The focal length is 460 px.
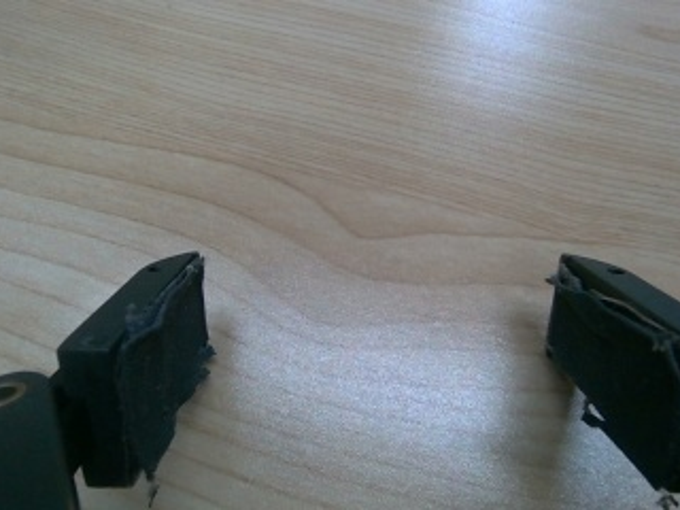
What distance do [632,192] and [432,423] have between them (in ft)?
0.282

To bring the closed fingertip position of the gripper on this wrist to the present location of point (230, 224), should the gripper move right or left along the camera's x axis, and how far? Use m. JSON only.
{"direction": "left", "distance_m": 0.037}

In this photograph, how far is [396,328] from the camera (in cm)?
10.8

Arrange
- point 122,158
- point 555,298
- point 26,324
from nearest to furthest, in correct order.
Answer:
1. point 555,298
2. point 26,324
3. point 122,158

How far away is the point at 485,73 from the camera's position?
0.147 meters

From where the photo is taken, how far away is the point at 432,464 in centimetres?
9.4

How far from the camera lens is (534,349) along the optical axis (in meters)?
0.106

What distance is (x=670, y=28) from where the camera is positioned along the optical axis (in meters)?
0.158

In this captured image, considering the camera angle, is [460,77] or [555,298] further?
[460,77]

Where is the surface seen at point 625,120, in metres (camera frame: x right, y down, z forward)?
(0.086, -0.041, 0.139)

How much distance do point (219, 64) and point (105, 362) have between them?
117mm

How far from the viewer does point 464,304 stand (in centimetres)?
11.1

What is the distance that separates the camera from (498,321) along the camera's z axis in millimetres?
109

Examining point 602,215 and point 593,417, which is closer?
point 593,417

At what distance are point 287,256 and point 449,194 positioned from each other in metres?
0.047

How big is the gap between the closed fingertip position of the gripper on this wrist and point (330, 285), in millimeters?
11

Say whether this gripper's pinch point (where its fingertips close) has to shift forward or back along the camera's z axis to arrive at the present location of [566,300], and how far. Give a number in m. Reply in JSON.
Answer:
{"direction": "back", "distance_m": 0.030}

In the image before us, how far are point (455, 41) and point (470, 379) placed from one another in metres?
0.112

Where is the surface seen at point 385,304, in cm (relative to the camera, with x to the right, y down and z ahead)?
(1.1, 1.2, 11.0)

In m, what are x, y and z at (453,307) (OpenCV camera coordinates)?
(0.027, 0.012, 0.110)

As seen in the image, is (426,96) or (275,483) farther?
(426,96)

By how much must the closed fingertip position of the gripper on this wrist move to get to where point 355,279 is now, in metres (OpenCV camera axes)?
(-0.004, 0.000, 0.001)

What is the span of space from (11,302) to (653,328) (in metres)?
0.131

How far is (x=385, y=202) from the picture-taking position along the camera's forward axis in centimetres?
12.4

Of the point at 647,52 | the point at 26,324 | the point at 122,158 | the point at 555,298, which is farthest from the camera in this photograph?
the point at 647,52

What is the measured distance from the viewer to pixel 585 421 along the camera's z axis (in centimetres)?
9.8

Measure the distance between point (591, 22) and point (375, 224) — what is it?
113mm
